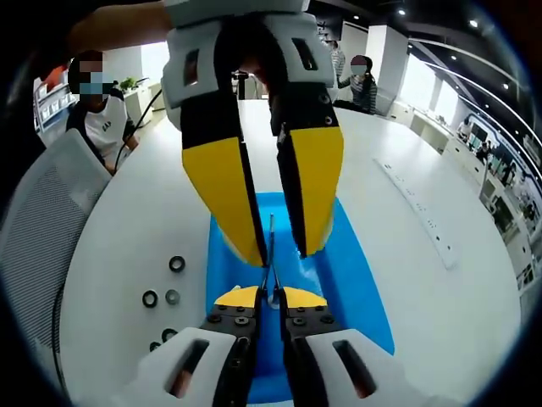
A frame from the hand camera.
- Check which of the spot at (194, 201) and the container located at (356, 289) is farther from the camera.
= spot at (194, 201)
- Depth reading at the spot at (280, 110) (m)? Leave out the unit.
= 0.061
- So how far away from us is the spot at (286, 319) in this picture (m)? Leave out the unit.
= 0.071
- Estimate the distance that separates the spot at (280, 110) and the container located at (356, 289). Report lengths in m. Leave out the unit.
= 0.143
